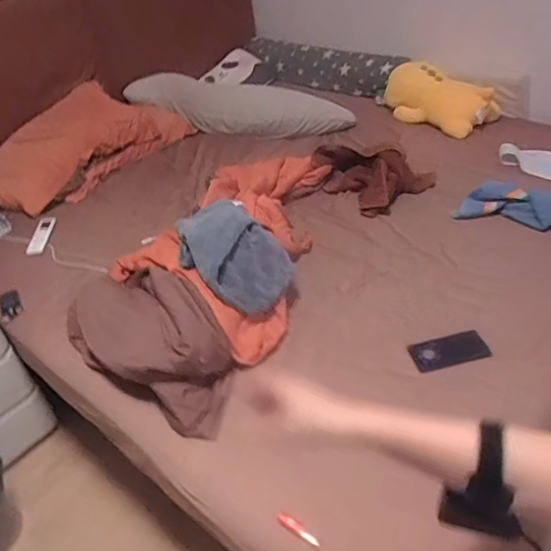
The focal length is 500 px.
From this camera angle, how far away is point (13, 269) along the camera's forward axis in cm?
147.4

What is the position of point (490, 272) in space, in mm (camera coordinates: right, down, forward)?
(556, -7, 1305)

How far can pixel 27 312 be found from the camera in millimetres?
1327

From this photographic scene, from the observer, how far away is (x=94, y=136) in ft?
6.074

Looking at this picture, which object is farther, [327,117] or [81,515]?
[327,117]

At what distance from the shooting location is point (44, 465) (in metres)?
1.500

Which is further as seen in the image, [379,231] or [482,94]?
[482,94]

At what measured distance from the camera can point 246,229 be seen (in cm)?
117.8

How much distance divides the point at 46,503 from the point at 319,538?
1.028 m

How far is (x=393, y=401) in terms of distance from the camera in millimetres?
1067

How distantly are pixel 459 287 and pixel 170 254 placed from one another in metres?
0.723

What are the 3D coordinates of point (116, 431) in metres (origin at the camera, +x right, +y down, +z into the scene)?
(-0.356, 0.349, 1.129)

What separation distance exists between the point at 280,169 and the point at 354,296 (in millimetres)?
602

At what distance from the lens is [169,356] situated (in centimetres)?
101.0

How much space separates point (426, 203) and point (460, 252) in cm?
23.0

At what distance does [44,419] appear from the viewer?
1.492 meters

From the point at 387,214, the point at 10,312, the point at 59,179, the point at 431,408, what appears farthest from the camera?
the point at 59,179

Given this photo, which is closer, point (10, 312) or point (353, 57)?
point (10, 312)

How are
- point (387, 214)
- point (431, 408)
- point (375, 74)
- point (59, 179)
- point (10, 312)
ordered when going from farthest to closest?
point (375, 74) > point (59, 179) > point (387, 214) > point (10, 312) > point (431, 408)

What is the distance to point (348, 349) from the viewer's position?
1106mm

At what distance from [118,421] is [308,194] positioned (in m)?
0.899

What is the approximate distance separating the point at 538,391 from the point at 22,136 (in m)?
1.782

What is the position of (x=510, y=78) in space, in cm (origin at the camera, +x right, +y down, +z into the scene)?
(85.2, -71.5, 183.2)
